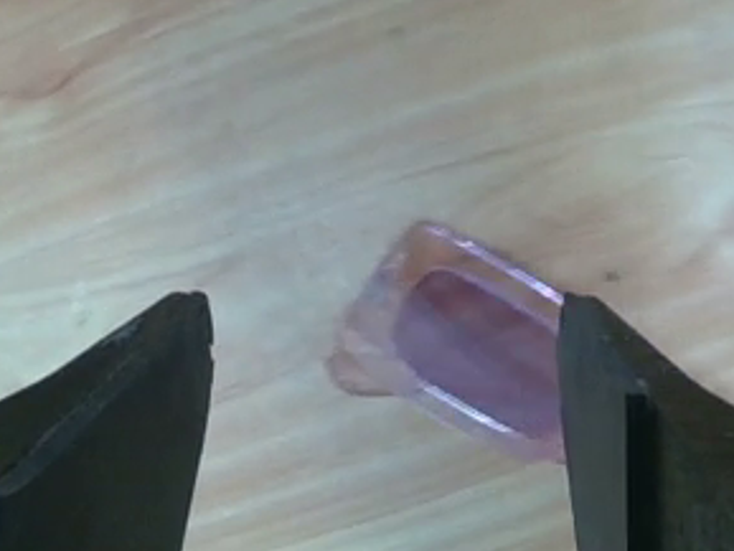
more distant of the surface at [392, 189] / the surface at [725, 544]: The surface at [392, 189]
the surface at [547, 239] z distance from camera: 0.279 metres
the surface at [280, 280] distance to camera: 0.299 metres
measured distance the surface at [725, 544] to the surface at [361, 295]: 0.227 metres
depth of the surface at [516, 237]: 0.281 metres
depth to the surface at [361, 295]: 0.294 metres
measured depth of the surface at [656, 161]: 0.267 metres
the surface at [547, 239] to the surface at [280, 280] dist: 0.073 metres
